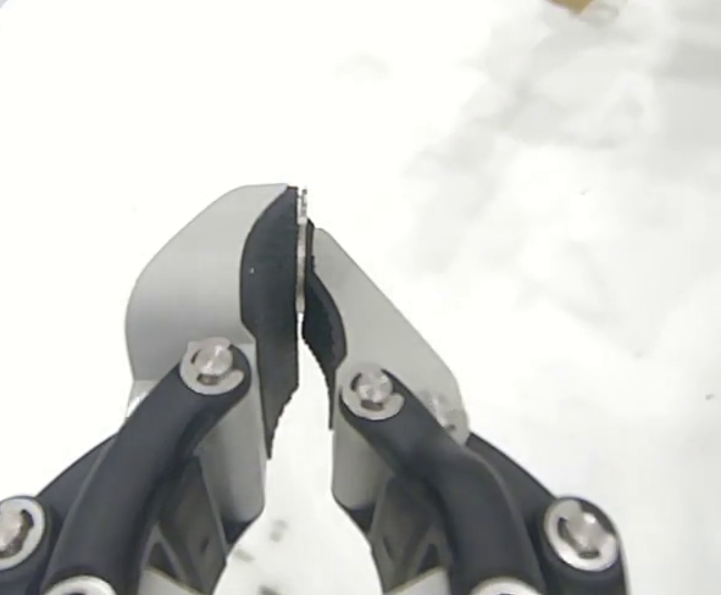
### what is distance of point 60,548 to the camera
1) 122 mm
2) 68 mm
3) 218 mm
2

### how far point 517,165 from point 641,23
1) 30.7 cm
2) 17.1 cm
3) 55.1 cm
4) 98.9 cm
2

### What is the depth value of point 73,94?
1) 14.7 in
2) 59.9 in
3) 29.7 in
1

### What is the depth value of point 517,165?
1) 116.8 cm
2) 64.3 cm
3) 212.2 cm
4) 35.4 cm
4

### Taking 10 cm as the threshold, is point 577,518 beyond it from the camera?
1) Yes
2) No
2

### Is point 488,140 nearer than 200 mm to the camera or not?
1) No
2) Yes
1

